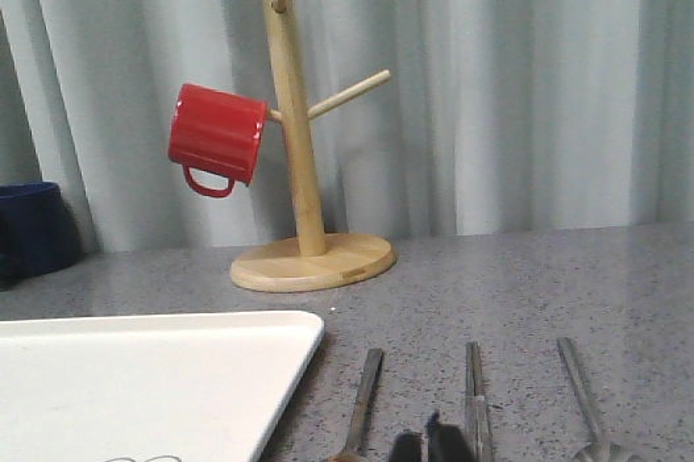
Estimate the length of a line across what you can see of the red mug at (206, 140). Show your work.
Actual span ≈ 6.8 cm
Edge pixels: (170, 132), (257, 153)
Span in pixels = sqrt((257 - 170)^2 + (153 - 132)^2) = 89 px
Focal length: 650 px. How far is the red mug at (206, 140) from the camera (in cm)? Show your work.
Depth = focal length * actual span / span in pixels = 650 * 6.8 / 89 = 49.7 cm
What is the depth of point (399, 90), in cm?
63.6
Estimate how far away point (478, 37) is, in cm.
59.7
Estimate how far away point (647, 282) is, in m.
0.503
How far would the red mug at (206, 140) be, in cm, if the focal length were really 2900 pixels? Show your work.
Depth = focal length * actual span / span in pixels = 2900 * 6.8 / 89 = 221.6 cm
